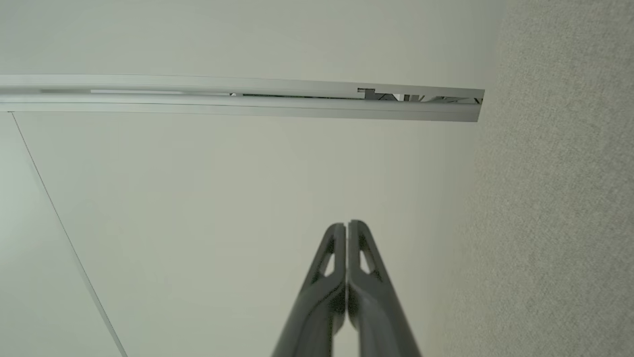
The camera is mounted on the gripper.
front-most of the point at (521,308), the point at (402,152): the point at (521,308)
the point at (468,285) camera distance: 343 millimetres
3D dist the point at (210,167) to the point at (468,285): 578 millimetres
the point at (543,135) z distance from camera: 227 millimetres
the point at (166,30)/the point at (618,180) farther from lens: the point at (166,30)
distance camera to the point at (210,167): 743 millimetres
